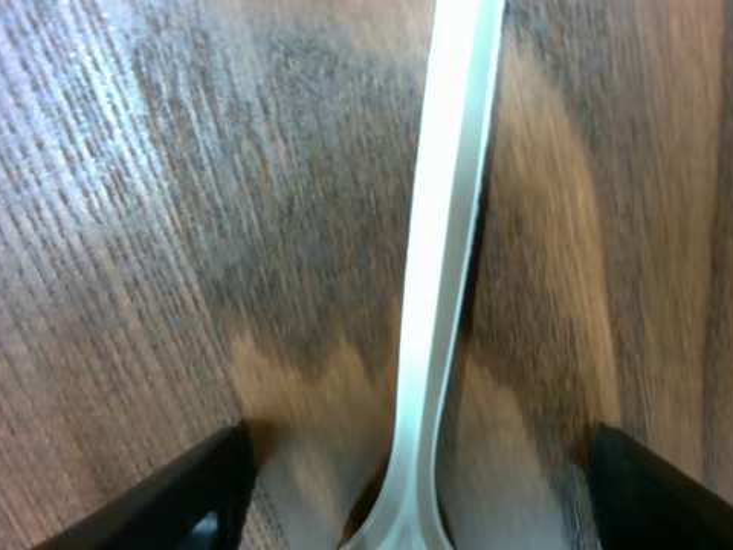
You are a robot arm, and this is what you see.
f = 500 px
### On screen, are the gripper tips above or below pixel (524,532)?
Above.

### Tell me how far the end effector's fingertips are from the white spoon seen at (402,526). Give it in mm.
Roughly 17 mm.

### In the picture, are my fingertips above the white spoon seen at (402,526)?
Yes.

